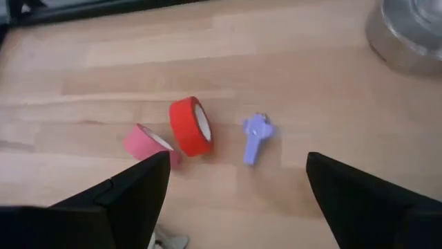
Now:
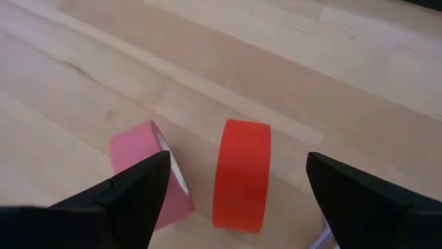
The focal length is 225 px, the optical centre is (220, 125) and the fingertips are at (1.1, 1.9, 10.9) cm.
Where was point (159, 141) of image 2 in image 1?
[148, 134]
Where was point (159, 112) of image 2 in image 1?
[146, 121]
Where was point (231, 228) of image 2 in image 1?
[199, 153]
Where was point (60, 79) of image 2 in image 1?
[83, 132]
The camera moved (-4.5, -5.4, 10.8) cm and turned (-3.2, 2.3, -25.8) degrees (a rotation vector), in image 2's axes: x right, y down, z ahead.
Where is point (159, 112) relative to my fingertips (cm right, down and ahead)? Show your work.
Same point in image 1: (146, 121)
Lens distortion: small
Corrected for the turn = (146, 121) rotated by (3.2, -2.3, 25.8) degrees = (148, 74)
Parallax in y = 74 − 112 = -38 px
Pixels from centre = 74 − 125 = -51 px
Depth = (focal length × move down − pixels from centre × move ahead) ÷ parallax = (225 × (-5.4) − (-51) × 10.8) ÷ (-38) = (-1215 − (-550.8)) ÷ (-38) = -664.2 ÷ (-38) = 17.5 cm
Right of the camera = (x − centre x) × depth ÷ focal length = (159 − 220) × 17.5 ÷ 225 = -4.7 cm
Down from the camera = (y − centre y) × depth ÷ focal length = (112 − 125) × 17.5 ÷ 225 = -1.0 cm
Offset = (right, down, depth) − fingertips = (-4.7, -1.0, 17.5) − (1.1, 1.9, 10.9) = (-5.8, -2.9, 6.6) cm
Between the fingers? no
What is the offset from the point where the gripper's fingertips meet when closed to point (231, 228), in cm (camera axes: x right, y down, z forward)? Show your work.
Same point in image 1: (199, 153)
Lens distortion: small
Corrected for the turn = (199, 153) rotated by (3.2, -2.3, 25.8) degrees = (183, 127)
Parallax in y = 127 − 228 = -101 px
Pixels from centre = 127 − 125 = 2 px
Depth = (focal length × move down − pixels from centre × move ahead) ÷ parallax = (225 × (-5.4) − 2 × 10.8) ÷ (-101) = (-1215 − 21.6) ÷ (-101) = -1236.6 ÷ (-101) = 12.2 cm
Right of the camera = (x − centre x) × depth ÷ focal length = (231 − 220) × 12.2 ÷ 225 = 0.6 cm
Down from the camera = (y − centre y) × depth ÷ focal length = (228 − 125) × 12.2 ÷ 225 = 5.6 cm
Offset = (right, down, depth) − fingertips = (0.6, 5.6, 12.2) − (1.1, 1.9, 10.9) = (-0.5, 3.7, 1.3) cm
Between the fingers? no
